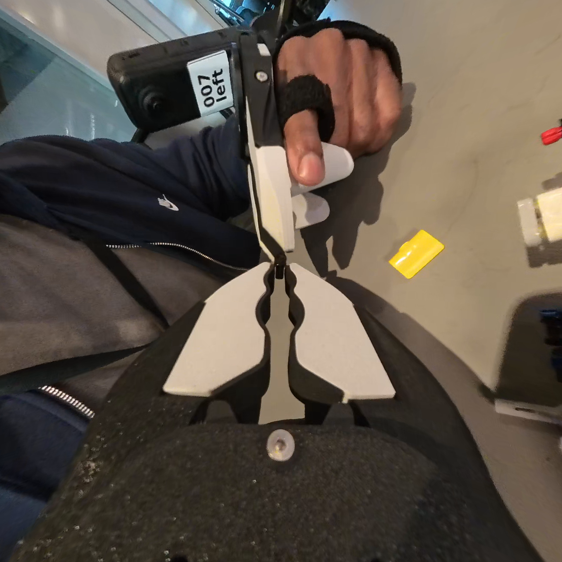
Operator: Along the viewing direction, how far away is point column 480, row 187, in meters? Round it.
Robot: Roughly 0.12 meters from the viewpoint.
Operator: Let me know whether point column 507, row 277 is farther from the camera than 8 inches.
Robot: no
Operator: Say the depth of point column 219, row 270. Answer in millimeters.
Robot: About 287 millimeters from the camera.
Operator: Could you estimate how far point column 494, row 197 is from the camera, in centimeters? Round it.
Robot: Around 11 centimeters.
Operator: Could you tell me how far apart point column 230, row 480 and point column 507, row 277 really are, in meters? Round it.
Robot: Straight line: 0.13 meters.
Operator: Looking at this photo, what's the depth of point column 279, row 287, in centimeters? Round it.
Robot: About 24 centimeters from the camera.
